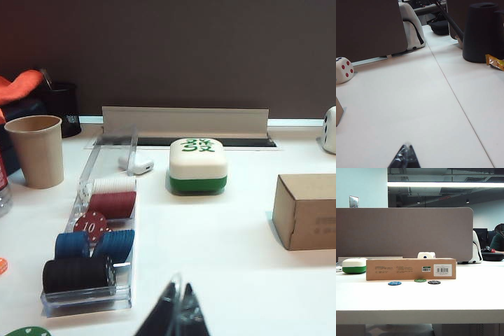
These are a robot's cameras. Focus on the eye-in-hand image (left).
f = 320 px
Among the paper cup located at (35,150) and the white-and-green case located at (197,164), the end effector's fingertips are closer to the white-and-green case.
